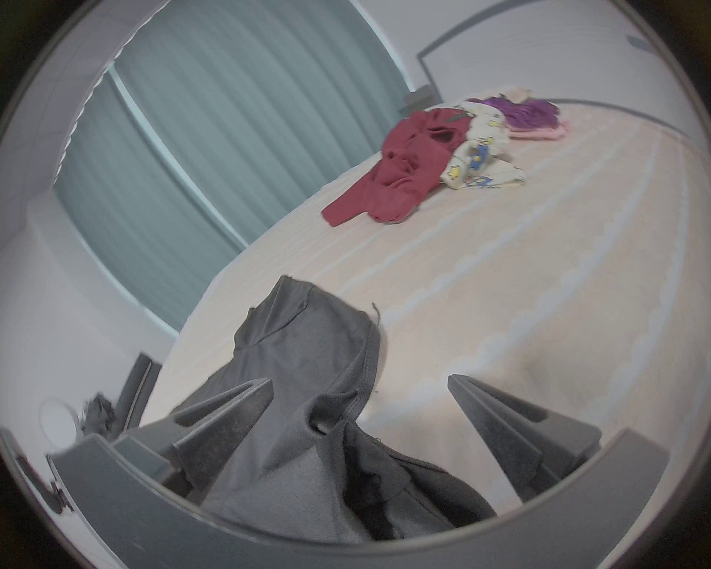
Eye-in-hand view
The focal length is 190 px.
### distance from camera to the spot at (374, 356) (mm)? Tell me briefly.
Roughly 145 mm.

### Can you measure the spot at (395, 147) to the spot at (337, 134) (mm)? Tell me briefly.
It's about 1099 mm.

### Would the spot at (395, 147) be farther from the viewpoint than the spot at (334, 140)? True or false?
False

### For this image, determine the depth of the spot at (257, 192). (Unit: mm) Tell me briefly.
1293 mm or so.

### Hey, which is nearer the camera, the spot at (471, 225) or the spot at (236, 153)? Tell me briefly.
It's the spot at (471, 225).

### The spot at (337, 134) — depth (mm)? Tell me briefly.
1190 mm from the camera.

